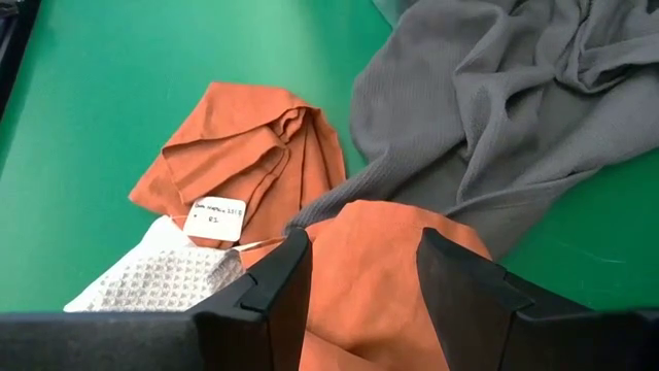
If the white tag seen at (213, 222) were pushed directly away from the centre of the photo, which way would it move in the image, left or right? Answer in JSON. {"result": "left"}
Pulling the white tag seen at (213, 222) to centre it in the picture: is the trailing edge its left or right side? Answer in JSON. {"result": "left"}
